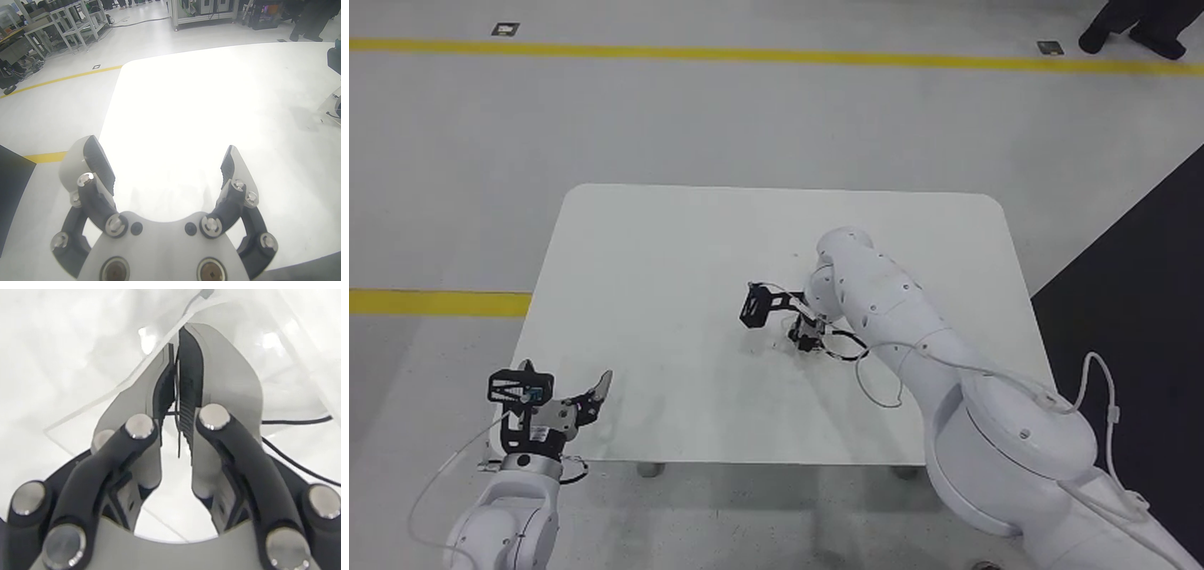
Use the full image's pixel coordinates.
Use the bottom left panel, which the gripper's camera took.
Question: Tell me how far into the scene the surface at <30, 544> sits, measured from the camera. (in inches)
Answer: 2.8

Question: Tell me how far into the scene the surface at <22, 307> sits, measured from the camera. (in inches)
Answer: 4.7

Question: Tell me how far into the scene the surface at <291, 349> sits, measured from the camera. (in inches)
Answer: 4.6

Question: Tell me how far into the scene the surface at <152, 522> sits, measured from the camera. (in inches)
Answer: 9.3

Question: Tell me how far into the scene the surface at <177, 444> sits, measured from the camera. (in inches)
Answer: 6.5

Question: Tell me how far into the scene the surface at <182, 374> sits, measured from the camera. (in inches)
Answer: 4.6

